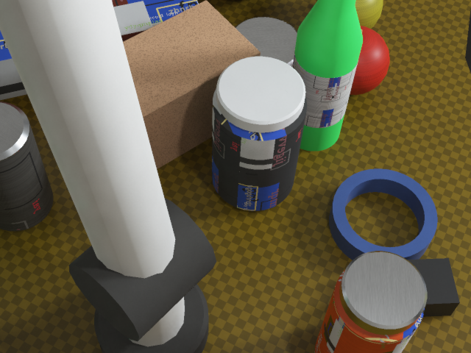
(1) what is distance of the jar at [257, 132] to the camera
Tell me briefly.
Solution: The camera sees the jar at [257, 132] at a depth of 60.7 centimetres.
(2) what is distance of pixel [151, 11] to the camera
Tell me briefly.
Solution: The camera sees pixel [151, 11] at a depth of 78.1 centimetres.
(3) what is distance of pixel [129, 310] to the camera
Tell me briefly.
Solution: The camera sees pixel [129, 310] at a depth of 49.3 centimetres.
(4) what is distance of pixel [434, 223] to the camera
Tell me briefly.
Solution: The camera sees pixel [434, 223] at a depth of 68.5 centimetres.
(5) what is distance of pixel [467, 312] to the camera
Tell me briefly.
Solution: The camera sees pixel [467, 312] at a depth of 66.1 centimetres.
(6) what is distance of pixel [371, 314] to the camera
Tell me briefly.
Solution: The camera sees pixel [371, 314] at a depth of 50.4 centimetres.
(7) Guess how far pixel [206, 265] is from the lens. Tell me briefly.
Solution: In camera coordinates, pixel [206, 265] has a depth of 53.5 centimetres.
